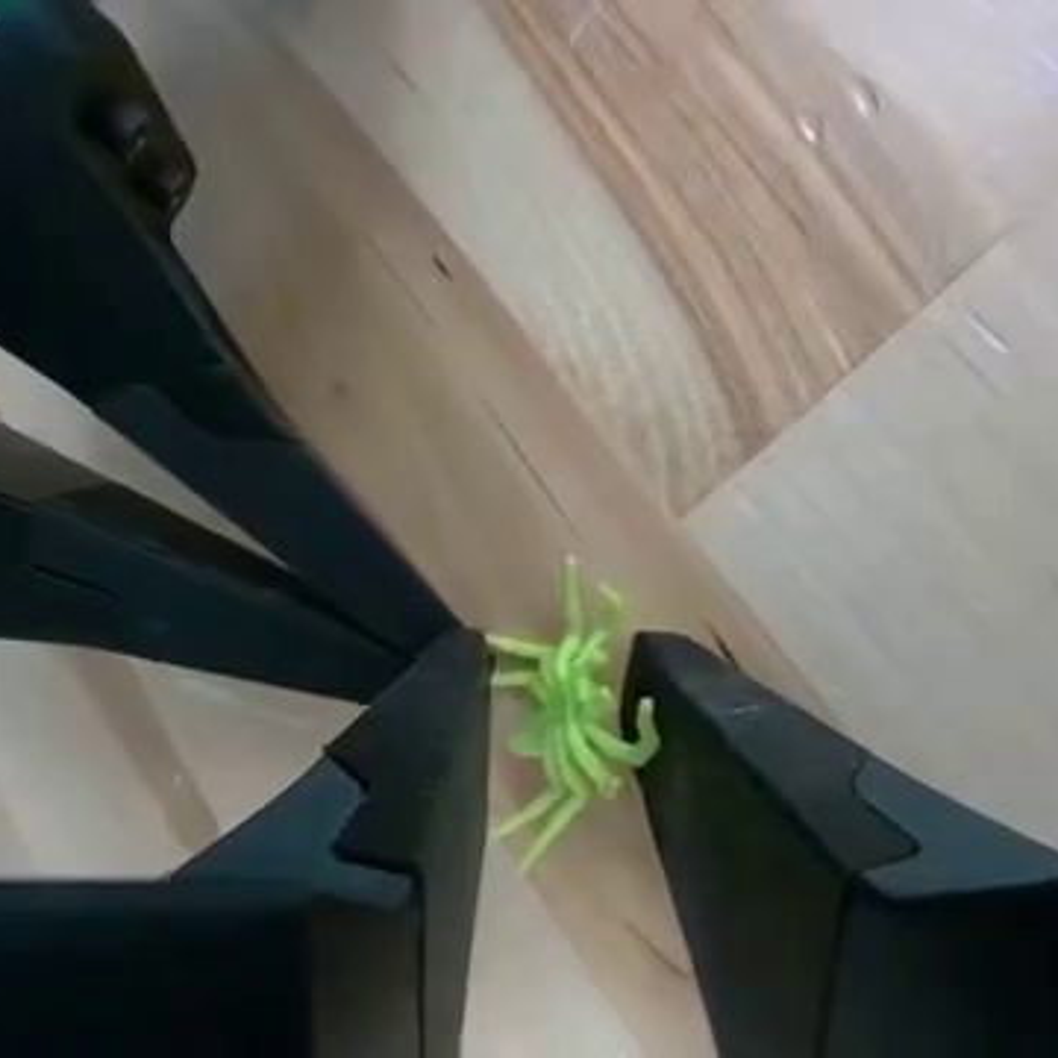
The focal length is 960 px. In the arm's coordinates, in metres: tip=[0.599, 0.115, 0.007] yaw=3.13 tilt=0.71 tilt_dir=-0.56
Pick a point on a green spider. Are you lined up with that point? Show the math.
Green spider: at (568, 733)
Spot straight below the gripper: (587, 692)
Error right in the picture: about -0.001 m
Error up in the picture: about -0.005 m
Picture right, in the arm's axes = (cos(yaw), sin(yaw)) = (cos(3.13), sin(3.13)) = (-1.000, 0.012)
Picture up, in the arm's axes = (-sin(yaw), cos(yaw)) = (-0.012, -1.000)
Move = error right * picture right + error up * picture up = -0.001 * (-1.000, 0.012) + (-0.005) * (-0.012, -1.000) = (0.001, 0.005) m
Goal = tip + move = (0.599, 0.115) + (0.001, 0.005) = (0.600, 0.120) m
Distance to move = sqrt(0.001^2 + 0.005^2) = 0.005 m
Lined up (within 0.02 m)? 0.005 < 0.02, so yes
